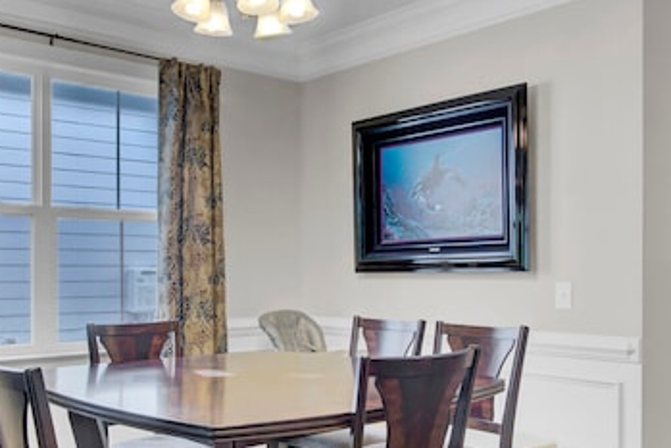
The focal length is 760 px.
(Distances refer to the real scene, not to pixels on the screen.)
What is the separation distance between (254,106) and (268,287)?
111 cm

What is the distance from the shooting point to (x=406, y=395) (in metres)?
1.82

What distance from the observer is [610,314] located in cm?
333

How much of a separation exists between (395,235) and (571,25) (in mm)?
1387

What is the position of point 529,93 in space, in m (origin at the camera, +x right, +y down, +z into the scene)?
(0.91, -0.61, 3.71)

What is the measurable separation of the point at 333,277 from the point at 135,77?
1642 millimetres

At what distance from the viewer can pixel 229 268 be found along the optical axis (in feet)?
14.6

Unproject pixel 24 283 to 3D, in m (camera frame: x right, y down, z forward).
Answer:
(-1.57, 0.30, 3.69)

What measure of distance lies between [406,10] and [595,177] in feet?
4.66

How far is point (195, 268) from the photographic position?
413cm

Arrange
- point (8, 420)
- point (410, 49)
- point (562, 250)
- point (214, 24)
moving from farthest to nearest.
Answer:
point (410, 49) → point (562, 250) → point (214, 24) → point (8, 420)

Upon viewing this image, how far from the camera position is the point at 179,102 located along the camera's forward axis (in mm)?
4171

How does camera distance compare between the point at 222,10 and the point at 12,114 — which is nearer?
the point at 222,10

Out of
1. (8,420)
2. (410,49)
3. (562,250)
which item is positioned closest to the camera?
(8,420)

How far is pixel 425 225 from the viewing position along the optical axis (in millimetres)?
4107

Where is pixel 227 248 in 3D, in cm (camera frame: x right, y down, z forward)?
(-64, 15, 446)

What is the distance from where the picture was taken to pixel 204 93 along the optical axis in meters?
4.29

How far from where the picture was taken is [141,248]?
413cm

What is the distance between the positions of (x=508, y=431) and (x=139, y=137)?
8.43 feet

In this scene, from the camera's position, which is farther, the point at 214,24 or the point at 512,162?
the point at 512,162

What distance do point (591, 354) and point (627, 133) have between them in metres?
0.96

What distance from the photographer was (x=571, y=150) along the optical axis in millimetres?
3525

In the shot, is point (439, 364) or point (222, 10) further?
point (222, 10)
